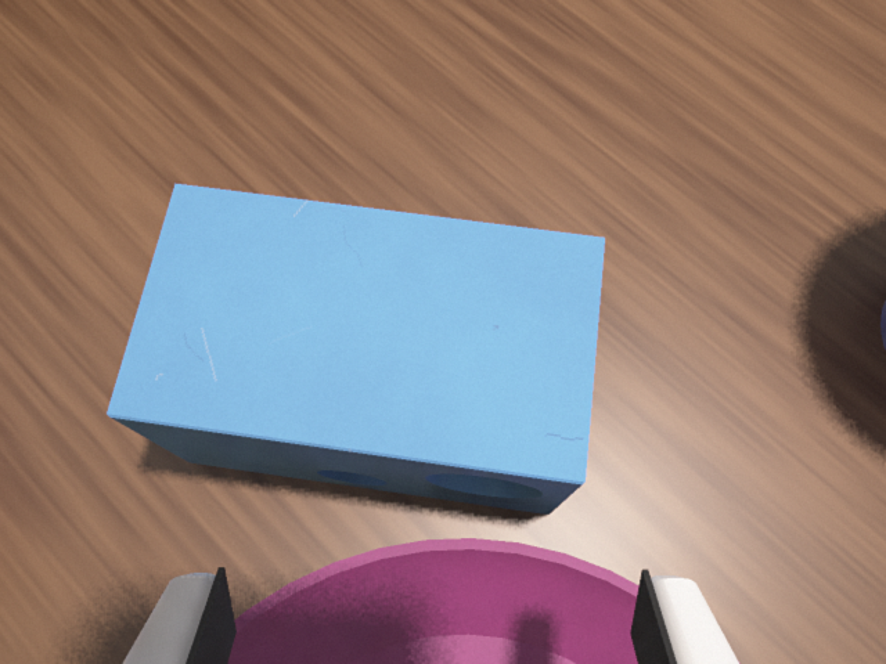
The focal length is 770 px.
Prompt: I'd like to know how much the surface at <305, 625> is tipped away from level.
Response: 41°.

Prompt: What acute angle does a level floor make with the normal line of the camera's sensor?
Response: 70°.

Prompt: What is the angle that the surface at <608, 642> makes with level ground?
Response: 39°.

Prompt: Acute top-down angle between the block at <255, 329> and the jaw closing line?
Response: 8°.

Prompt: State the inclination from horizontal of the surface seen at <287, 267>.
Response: 0°.

